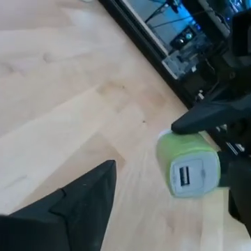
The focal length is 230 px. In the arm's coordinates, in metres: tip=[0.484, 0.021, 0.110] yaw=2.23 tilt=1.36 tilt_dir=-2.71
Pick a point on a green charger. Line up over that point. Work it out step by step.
Green charger: at (187, 162)
Going straight down, the gripper lands at: (171, 167)
Offset right in the picture ≈ 0.007 m
Offset up in the picture ≈ 0.004 m
Picture right, in the arm's axes = (cos(yaw), sin(yaw)) = (cos(2.23), sin(2.23)) = (-0.612, 0.790)
Picture up, in the arm's axes = (-sin(yaw), cos(yaw)) = (-0.790, -0.612)
Move = offset right × picture right + offset up × picture up = 0.007 × (-0.612, 0.790) + 0.004 × (-0.790, -0.612) = (-0.007, 0.003) m
Target = tip + move = (0.484, 0.021) + (-0.007, 0.003) = (0.477, 0.024) m
Length of the move = √((-0.007)² + 0.003²) = 0.008 m
Lined up already (within 0.02 m)? 0.008 < 0.02, so yes
